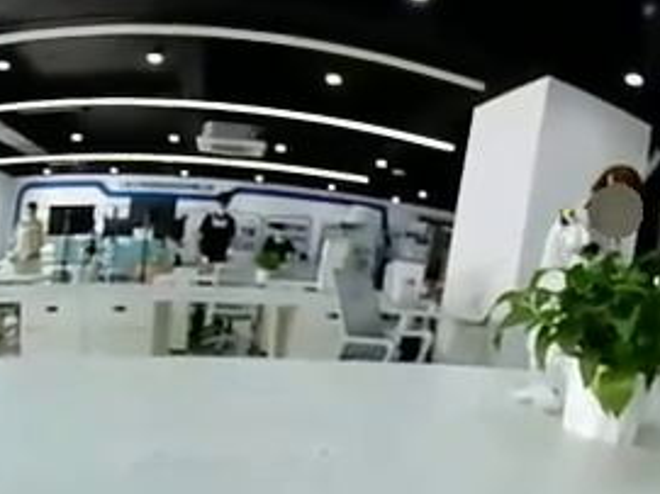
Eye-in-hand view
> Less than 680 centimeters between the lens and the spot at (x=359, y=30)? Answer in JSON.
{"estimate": true}
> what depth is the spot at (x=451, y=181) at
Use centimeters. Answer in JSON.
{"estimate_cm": 506.6}
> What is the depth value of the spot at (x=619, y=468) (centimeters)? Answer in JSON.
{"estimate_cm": 56.6}
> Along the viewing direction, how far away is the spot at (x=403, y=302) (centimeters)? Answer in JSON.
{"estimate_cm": 338.4}
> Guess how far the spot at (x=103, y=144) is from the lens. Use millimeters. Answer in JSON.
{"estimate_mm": 5266}
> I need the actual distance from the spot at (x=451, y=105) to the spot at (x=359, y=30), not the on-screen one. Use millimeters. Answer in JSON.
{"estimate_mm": 1346}
